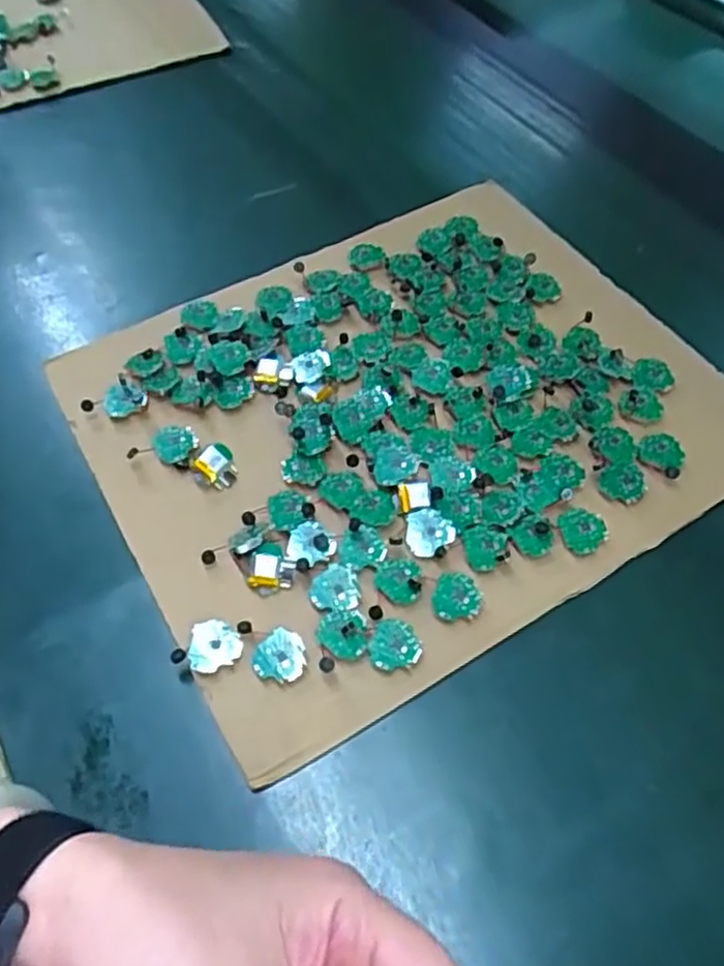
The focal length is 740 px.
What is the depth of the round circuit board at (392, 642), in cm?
35.0
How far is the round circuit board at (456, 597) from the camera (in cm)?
36.4
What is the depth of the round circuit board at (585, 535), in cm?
38.2
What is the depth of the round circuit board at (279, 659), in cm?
34.9
